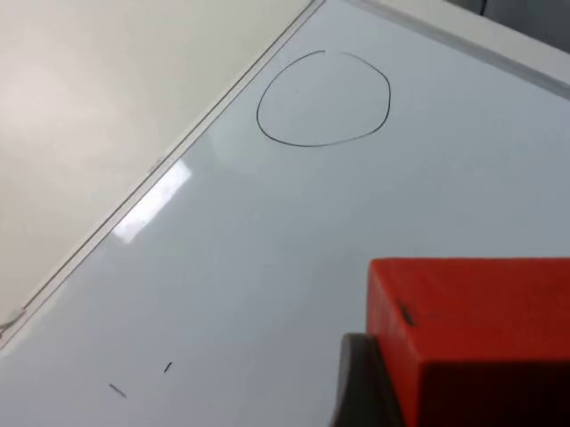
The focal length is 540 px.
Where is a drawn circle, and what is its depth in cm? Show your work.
Pixel: (324, 98)
Edge pixels: (261, 98), (390, 98)
Apparent span = 390 - 261 = 129 px
True span ≈ 12.9 cm
Distance from the camera = focal length · true span / apparent span = 540 · 12.9 / 129 = 54.0 cm
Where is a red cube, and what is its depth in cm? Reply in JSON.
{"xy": [477, 342], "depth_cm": 8.2}
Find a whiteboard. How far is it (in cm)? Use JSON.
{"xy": [267, 249], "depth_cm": 47.4}
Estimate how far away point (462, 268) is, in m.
0.110
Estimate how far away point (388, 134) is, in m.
0.518
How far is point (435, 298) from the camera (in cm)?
9.8
